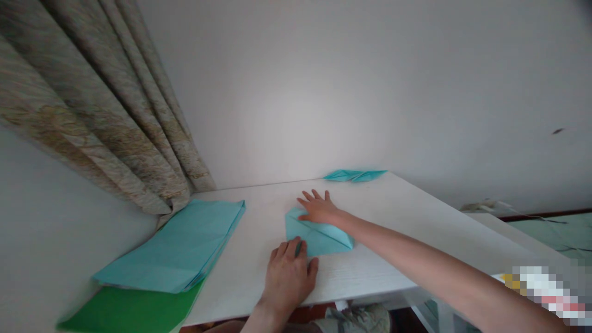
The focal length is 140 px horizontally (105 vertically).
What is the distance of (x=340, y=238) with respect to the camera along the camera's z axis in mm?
354

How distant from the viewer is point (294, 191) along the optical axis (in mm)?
594

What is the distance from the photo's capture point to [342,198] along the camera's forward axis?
507 millimetres

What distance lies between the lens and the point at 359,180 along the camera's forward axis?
617mm

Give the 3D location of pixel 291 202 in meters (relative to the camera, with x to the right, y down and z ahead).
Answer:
(0.000, 0.193, 0.512)

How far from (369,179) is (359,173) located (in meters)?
0.052

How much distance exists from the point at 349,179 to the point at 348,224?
1.095ft

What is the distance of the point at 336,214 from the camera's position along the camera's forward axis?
1.174 ft

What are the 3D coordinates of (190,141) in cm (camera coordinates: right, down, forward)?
(-33.8, -9.1, 48.0)

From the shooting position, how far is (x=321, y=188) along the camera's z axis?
577mm

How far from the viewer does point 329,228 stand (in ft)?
1.255

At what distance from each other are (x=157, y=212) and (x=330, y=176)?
0.620m

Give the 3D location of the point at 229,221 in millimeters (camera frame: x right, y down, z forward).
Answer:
(-190, 239, 435)

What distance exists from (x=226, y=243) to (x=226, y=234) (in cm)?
2.8

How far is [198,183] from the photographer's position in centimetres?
58.6

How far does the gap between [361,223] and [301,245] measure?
0.158 metres

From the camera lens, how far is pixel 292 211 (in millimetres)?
460

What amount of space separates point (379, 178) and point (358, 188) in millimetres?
133
